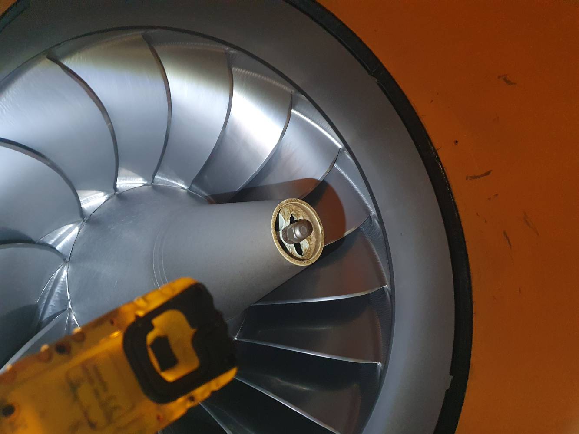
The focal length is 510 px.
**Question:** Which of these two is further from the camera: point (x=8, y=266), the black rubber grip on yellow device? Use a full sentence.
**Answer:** Given point (x=8, y=266) and the black rubber grip on yellow device, the farther one from the lens is point (x=8, y=266).

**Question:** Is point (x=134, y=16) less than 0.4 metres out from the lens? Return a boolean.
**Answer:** False

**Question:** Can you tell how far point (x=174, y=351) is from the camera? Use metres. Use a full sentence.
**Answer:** Along the camera's viewing axis, point (x=174, y=351) is 0.351 metres out.

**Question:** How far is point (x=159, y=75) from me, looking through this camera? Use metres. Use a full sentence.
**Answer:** Along the camera's viewing axis, point (x=159, y=75) is 0.487 metres out.

